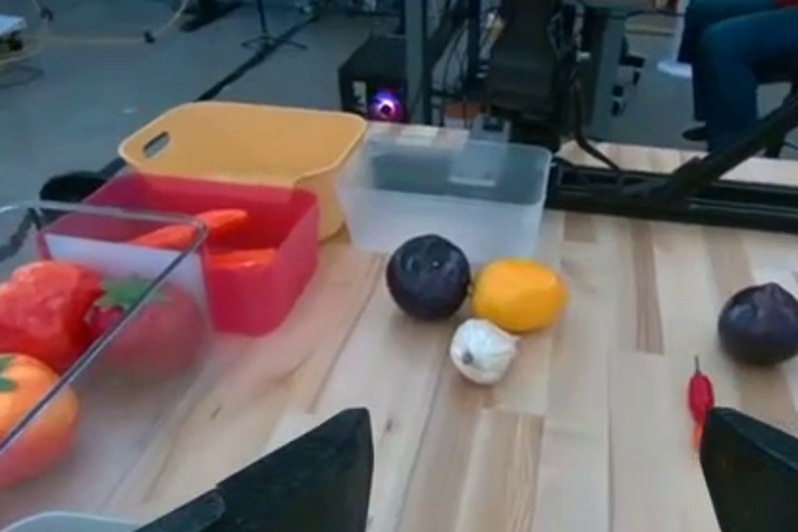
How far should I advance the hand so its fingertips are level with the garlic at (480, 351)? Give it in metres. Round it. 0.31
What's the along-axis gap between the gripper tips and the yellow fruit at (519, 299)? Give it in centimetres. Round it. 36
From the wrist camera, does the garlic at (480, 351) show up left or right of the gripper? left
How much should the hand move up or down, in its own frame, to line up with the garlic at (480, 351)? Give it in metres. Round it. down 0.11
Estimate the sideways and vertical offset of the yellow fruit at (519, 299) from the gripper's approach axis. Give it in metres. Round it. right 0.02, down 0.08
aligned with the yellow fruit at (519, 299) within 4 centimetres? nope
